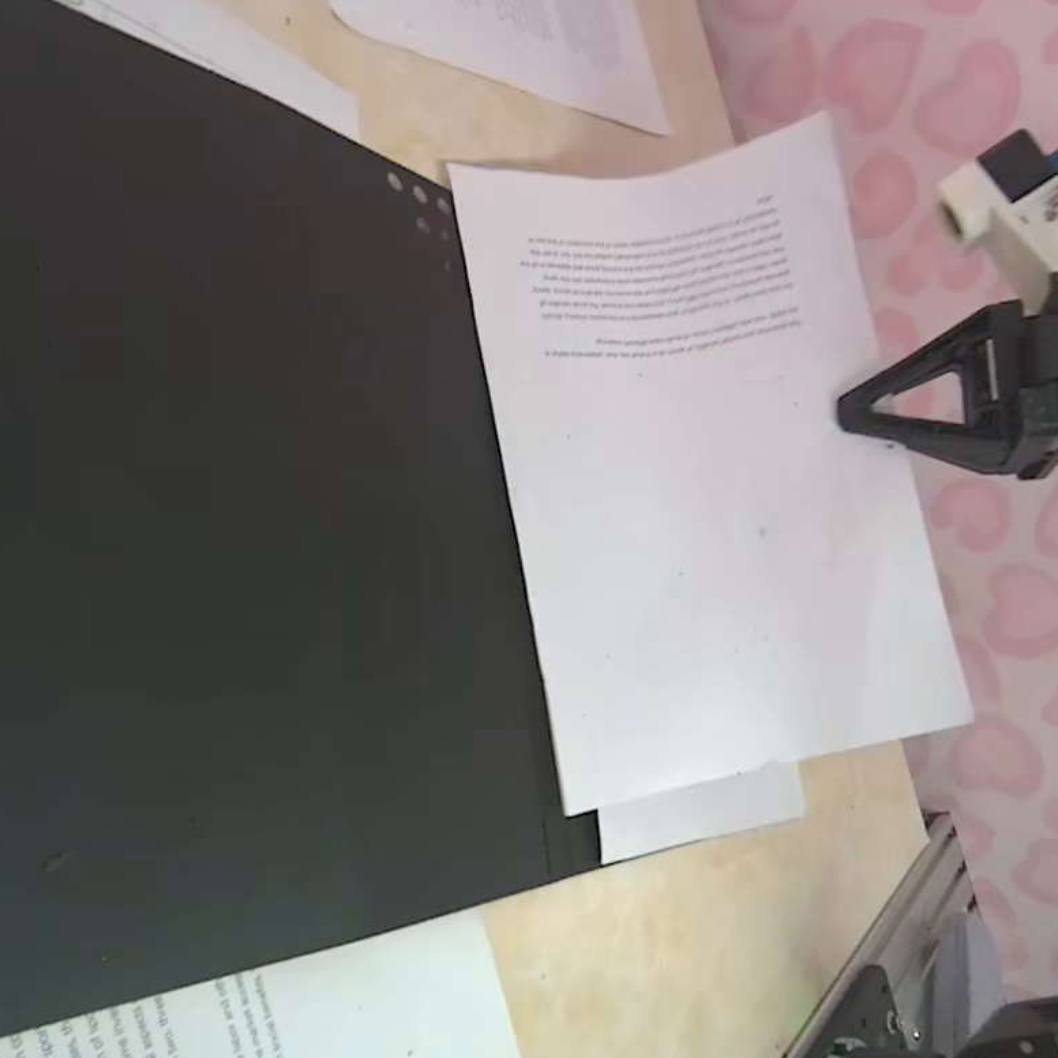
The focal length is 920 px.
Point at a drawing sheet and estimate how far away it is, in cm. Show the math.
Location: (719, 532)
Opposite edges: (662, 175), (768, 764)
Span in pixels = √((768 - 662)² + (764 - 175)²) = 598 px
True span ≈ 29.8 cm
Depth = focal length × true span / span in pixels = 920 × 29.8 / 598 = 45.8 cm
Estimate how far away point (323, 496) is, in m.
0.353
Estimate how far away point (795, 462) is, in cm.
45.9
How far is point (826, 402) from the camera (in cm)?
46.0
